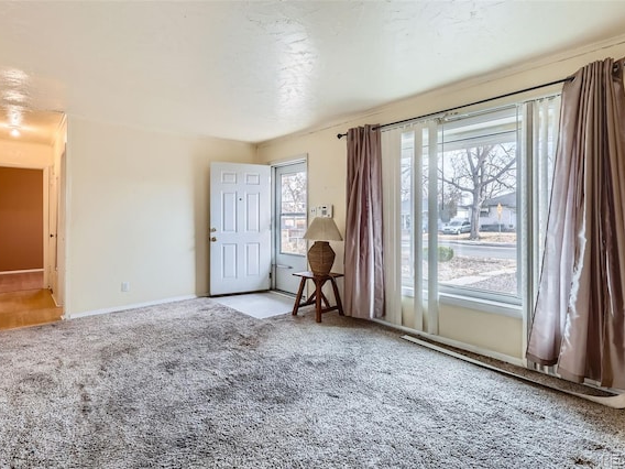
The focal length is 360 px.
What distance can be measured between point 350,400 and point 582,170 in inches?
82.6

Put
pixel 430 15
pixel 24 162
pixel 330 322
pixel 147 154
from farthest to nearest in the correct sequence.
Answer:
pixel 24 162 > pixel 147 154 > pixel 330 322 > pixel 430 15

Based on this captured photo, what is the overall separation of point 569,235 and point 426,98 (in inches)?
70.4

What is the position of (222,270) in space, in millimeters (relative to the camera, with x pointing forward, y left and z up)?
(5287, 1294, -518)

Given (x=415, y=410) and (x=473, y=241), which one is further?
(x=473, y=241)

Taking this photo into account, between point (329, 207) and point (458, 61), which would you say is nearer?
point (458, 61)

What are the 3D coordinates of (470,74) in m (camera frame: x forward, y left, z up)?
(2.92, -1.28, 1.30)

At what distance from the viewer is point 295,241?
17.9 feet

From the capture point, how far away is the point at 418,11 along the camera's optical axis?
6.67 feet

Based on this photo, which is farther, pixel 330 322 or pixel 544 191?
pixel 330 322

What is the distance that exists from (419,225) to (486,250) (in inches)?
25.3

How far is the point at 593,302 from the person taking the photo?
7.47 feet

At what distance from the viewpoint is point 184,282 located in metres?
5.15

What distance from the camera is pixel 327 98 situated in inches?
141

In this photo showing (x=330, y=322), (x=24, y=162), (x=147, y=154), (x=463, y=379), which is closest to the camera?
(x=463, y=379)

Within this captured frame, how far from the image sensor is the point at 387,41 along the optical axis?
238cm

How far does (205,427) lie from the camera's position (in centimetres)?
199

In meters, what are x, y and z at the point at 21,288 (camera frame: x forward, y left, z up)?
(6.11, 4.80, -0.90)

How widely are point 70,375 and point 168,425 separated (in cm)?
115

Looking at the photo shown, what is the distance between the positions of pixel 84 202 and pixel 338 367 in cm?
353

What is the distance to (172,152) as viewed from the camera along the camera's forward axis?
5.00 m

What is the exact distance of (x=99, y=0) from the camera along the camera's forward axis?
1973 mm

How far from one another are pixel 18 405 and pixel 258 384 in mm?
1429
